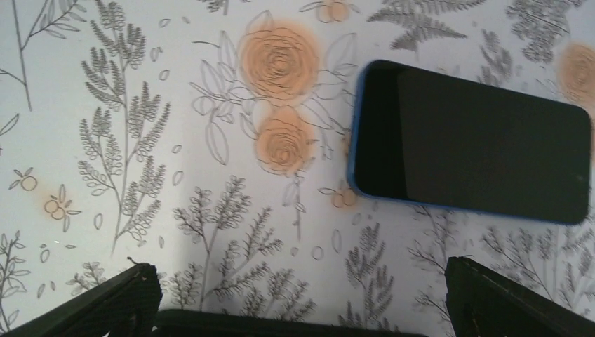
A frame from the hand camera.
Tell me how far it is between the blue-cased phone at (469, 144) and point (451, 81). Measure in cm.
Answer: Somewhere around 3.5 cm.
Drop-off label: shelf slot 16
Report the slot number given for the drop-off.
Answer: The drop-off is shelf slot 16.
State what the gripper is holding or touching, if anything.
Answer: The gripper does not appear to be holding anything.
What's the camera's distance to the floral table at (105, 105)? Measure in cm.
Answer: Looks like 13.1 cm.
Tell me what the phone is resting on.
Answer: a floral-patterned surface
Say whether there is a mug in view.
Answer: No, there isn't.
